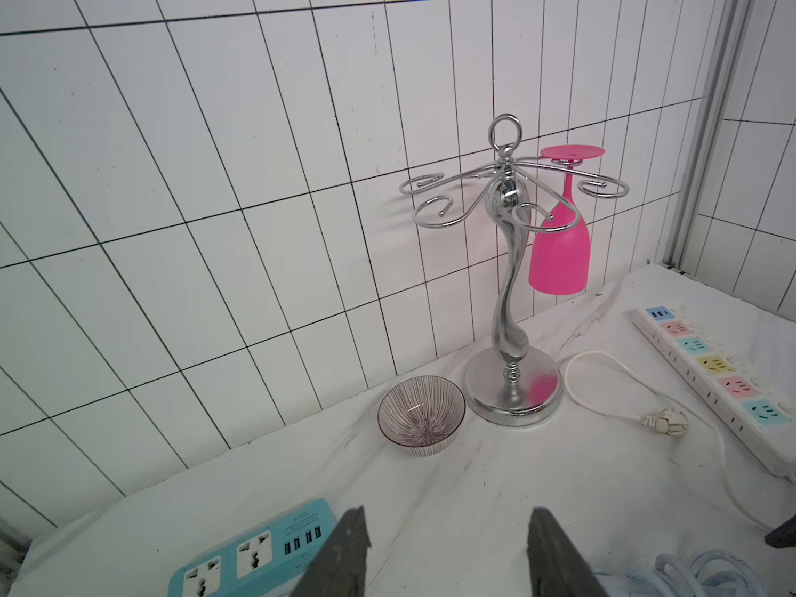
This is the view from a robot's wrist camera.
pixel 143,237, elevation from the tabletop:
28.1 centimeters
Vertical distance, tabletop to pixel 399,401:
3.9 centimeters
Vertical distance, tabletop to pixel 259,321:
15.4 centimeters
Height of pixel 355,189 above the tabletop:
27.6 centimeters
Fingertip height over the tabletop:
30.4 centimeters
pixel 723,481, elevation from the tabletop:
0.0 centimeters
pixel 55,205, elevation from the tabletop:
32.4 centimeters
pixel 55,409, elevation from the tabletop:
13.6 centimeters
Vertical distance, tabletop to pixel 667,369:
0.0 centimeters
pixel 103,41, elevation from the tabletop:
43.0 centimeters
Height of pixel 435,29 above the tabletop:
41.6 centimeters
